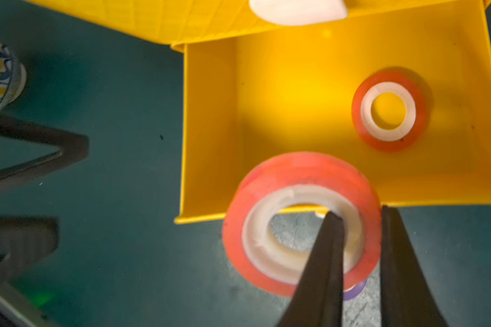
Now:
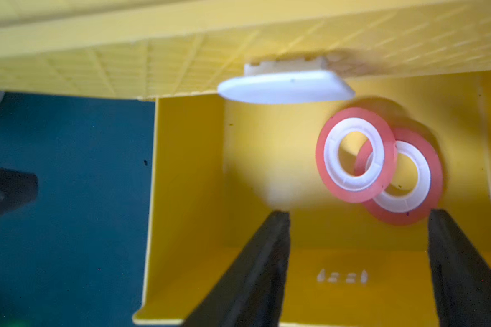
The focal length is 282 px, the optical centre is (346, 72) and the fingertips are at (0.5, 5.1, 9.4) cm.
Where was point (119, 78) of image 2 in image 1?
[172, 5]
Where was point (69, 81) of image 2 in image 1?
[135, 7]
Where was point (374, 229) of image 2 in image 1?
[369, 155]
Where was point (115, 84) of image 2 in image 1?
[165, 15]
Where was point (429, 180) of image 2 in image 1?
[414, 114]
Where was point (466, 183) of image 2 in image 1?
[446, 116]
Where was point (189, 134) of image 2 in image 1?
[210, 81]
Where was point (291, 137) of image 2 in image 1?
[296, 89]
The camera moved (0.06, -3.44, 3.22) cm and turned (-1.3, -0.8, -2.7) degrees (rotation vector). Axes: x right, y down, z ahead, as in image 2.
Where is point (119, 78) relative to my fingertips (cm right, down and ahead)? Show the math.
Same point in image 1: (172, 5)
Lens distortion: small
Without the rotation = (172, 5) rotated by (1.3, 0.8, 2.7) degrees = (180, -9)
Parallax in y = -9 - 78 = -87 px
Pixels from centre = -9 - 72 = -81 px
Depth = (focal length * move down - pixels from centre * move ahead) / parallax = (282 * (-3.44) - (-81) * 3.22) / (-87) = (-970.08 - (-260.82)) / (-87) = -709.26 / (-87) = 8.2 cm
Right of the camera = (x - centre x) * depth / focal length = (119 - 346) * 8.2 / 282 = -6.6 cm
Down from the camera = (y - centre y) * depth / focal length = (78 - 72) * 8.2 / 282 = 0.2 cm
From the fingertips = (right, down, depth) - fingertips = (-6.6, 0.2, 8.2) - (0.5, 5.1, 9.4) = (-7.1, -4.9, -1.2) cm
If I closed now, would that point be between the fingertips? no
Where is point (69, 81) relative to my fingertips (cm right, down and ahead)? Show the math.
Same point in image 1: (135, 7)
Lens distortion: small
Without the rotation = (135, 7) rotated by (1.3, 0.8, 2.7) degrees = (143, -9)
Parallax in y = -9 - 81 = -90 px
Pixels from centre = -9 - 72 = -81 px
Depth = (focal length * move down - pixels from centre * move ahead) / parallax = (282 * (-3.44) - (-81) * 3.22) / (-90) = (-970.08 - (-260.82)) / (-90) = -709.26 / (-90) = 7.9 cm
Right of the camera = (x - centre x) * depth / focal length = (69 - 346) * 7.9 / 282 = -7.8 cm
Down from the camera = (y - centre y) * depth / focal length = (81 - 72) * 7.9 / 282 = 0.3 cm
From the fingertips = (right, down, depth) - fingertips = (-7.8, 0.3, 7.9) - (0.5, 5.1, 9.4) = (-8.3, -4.8, -1.5) cm
If I closed now, would that point be between the fingertips? no
